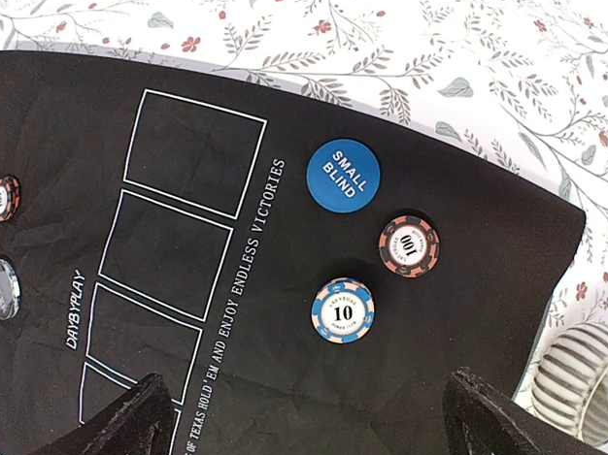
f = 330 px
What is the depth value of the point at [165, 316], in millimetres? Approximately 224 millimetres
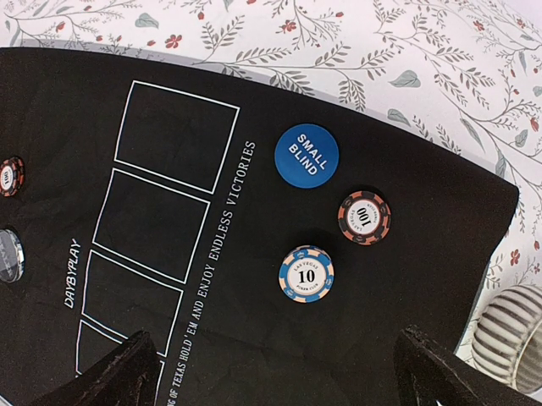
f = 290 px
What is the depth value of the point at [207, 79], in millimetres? Approximately 209 millimetres
